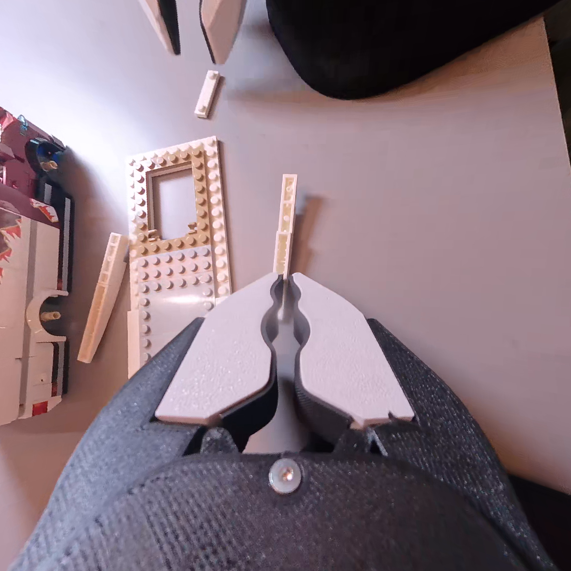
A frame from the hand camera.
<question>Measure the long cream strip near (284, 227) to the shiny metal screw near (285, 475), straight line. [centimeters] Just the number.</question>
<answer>12.0</answer>
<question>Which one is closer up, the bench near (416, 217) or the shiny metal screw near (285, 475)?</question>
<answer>shiny metal screw</answer>
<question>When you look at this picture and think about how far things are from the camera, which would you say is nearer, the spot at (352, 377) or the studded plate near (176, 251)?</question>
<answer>spot at (352, 377)</answer>
